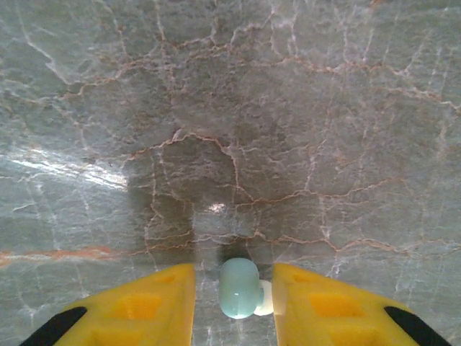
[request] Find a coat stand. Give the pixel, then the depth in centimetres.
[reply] I don't see the coat stand anywhere in the frame.
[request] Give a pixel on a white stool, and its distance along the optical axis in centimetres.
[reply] I'd need a view that shows the white stool, and this one doesn't.
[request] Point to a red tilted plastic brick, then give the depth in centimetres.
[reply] The camera can't see the red tilted plastic brick from here.
